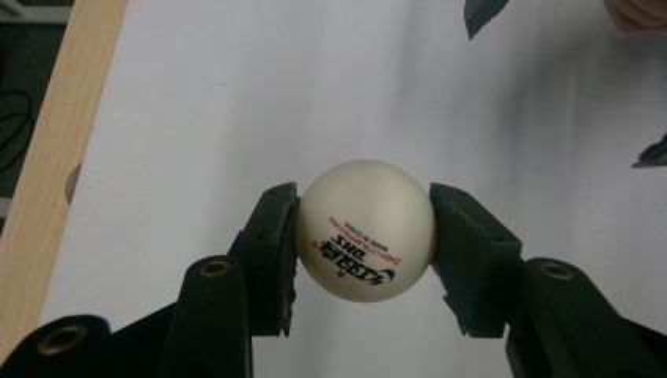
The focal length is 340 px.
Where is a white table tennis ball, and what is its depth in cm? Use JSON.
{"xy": [364, 233], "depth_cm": 7.5}
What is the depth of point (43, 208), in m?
0.333
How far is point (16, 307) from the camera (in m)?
0.310
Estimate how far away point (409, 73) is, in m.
0.271
